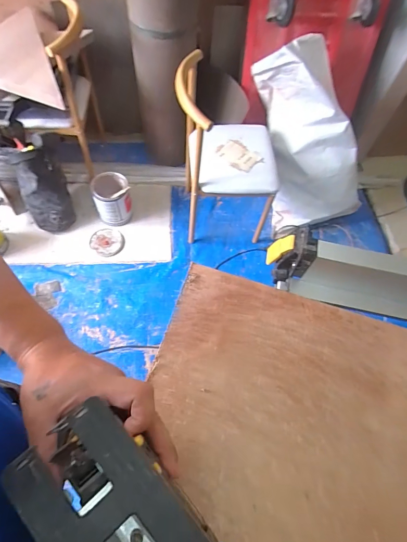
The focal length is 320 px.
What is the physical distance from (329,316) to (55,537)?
0.420 metres

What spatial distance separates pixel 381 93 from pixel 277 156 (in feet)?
1.775

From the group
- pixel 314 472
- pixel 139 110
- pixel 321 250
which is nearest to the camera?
pixel 314 472

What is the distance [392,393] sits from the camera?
17.70 inches

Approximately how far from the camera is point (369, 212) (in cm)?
174.4

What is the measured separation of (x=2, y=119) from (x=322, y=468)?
5.119 feet

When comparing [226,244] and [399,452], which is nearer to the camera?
[399,452]

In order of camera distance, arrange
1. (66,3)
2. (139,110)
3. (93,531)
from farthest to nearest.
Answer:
1. (139,110)
2. (66,3)
3. (93,531)

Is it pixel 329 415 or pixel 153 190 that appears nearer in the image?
pixel 329 415

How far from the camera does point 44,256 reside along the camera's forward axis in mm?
1555

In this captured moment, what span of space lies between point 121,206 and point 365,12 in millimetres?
1235

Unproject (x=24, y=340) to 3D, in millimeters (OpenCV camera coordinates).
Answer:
(-178, 70, 323)

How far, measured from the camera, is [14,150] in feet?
4.331

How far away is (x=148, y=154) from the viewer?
1.901 meters

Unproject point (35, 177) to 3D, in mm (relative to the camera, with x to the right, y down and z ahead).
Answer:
(-700, -391, 1344)

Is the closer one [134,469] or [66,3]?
[134,469]

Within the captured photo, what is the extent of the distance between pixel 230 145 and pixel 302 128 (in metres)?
0.350

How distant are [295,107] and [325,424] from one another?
1.305 metres

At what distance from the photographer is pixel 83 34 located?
131.1cm

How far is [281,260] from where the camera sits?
0.544 m

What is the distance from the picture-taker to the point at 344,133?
133.6 centimetres

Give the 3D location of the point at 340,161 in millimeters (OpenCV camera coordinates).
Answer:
(588, -471, 1391)

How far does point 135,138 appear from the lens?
1866 mm
